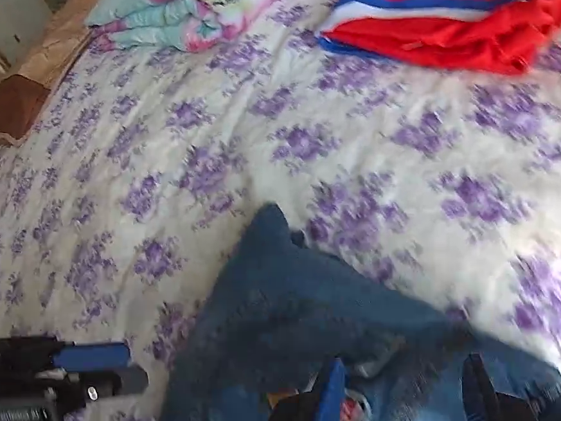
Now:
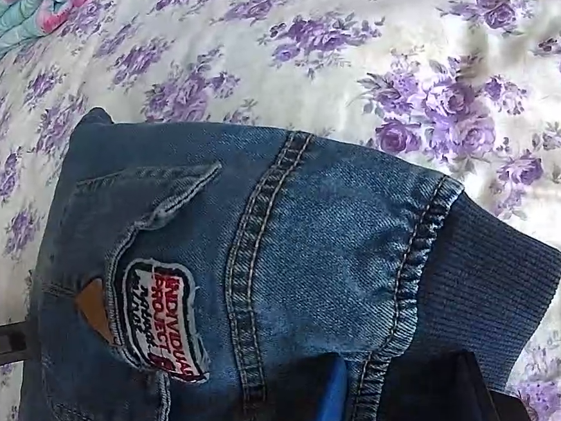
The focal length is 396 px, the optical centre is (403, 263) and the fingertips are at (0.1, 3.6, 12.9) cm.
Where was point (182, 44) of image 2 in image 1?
[351, 149]
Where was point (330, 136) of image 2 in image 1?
[482, 314]
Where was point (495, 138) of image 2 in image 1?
out of view
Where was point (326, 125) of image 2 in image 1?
[479, 293]
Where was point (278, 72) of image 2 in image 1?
[446, 229]
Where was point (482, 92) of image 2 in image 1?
out of view
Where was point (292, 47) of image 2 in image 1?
[459, 205]
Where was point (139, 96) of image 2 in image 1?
[306, 187]
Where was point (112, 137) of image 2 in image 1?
[299, 259]
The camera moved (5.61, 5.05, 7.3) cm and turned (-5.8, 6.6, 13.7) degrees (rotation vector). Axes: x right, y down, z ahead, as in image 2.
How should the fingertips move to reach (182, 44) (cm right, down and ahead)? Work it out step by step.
Match in image 1: (351, 149)
Lens distortion: too large to triangulate
Depth by eye ≈ 21.5 cm
Right of the camera ≈ -15.5 cm
Down from the camera ≈ -15.4 cm
Offset = (right, down, depth) − fingertips = (-15.5, -15.4, 21.5) − (0.1, 3.6, 12.9) = (-15.6, -19.0, 8.6) cm
Between the fingers? no
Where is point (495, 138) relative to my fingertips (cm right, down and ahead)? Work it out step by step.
Match in image 1: out of view, so can't triangulate
Depth by eye ≈ 17.0 cm
Right of the camera ≈ 4.1 cm
Down from the camera ≈ -5.7 cm
Offset = (right, down, depth) − fingertips = (4.1, -5.7, 17.0) − (0.1, 3.6, 12.9) = (4.0, -9.3, 4.1) cm
Between the fingers? no
